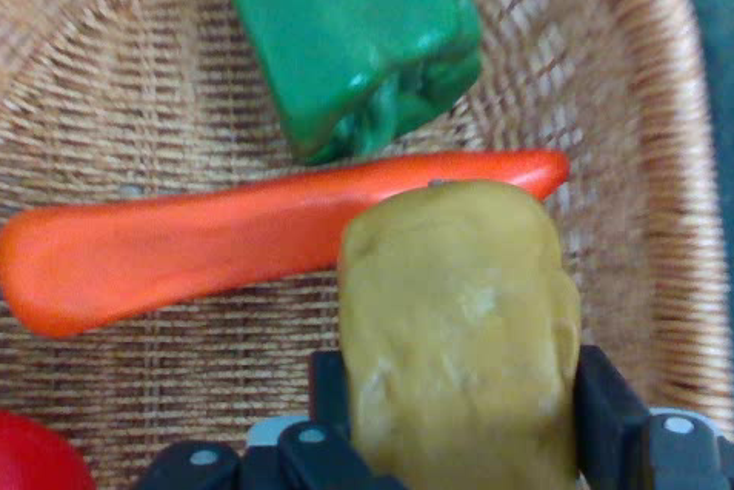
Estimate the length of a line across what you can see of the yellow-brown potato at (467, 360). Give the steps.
Physical size ~ 4.3 cm
Edges: (347, 362), (576, 360)
Apparent size = sqrt((576 - 347)**2 + (362 - 360)**2) = 229 px
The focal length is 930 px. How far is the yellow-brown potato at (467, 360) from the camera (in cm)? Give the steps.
Depth = focal length * physical size / apparent size = 930 * 4.3 / 229 = 17.5 cm
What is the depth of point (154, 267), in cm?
28.0
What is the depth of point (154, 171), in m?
0.318
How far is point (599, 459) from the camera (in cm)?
16.4
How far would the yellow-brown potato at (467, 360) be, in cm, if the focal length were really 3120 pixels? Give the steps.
Depth = focal length * physical size / apparent size = 3120 * 4.3 / 229 = 58.6 cm
